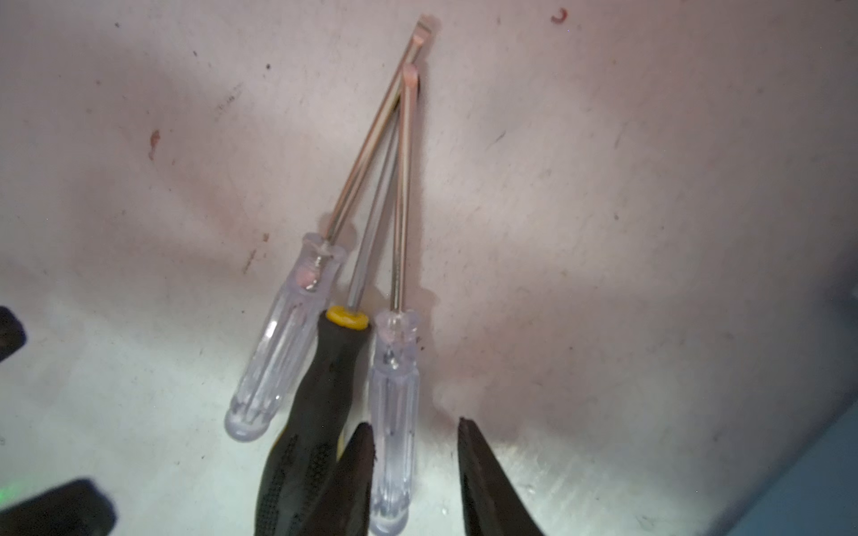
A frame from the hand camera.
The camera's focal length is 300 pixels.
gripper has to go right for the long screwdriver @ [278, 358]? No
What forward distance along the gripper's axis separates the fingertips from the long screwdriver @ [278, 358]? Looking down the gripper's axis, the fingertips are behind the long screwdriver @ [278, 358] by 2.2 centimetres.
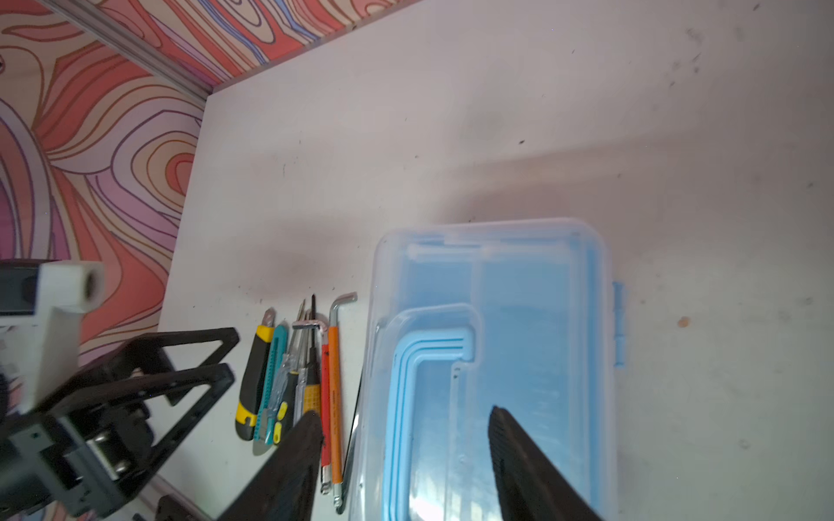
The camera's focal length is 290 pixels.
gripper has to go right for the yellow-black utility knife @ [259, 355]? No
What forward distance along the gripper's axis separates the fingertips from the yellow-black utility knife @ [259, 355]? Looking down the gripper's axis, the fingertips are behind the yellow-black utility knife @ [259, 355] by 25.3 centimetres.
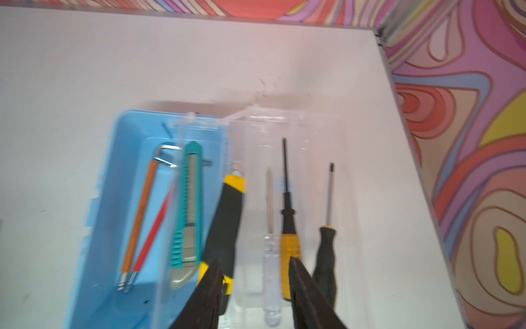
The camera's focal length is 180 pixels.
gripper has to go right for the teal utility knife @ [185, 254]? No
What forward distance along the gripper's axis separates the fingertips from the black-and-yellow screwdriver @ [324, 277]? Looking down the gripper's axis, the fingertips are behind the black-and-yellow screwdriver @ [324, 277] by 5.2 centimetres.
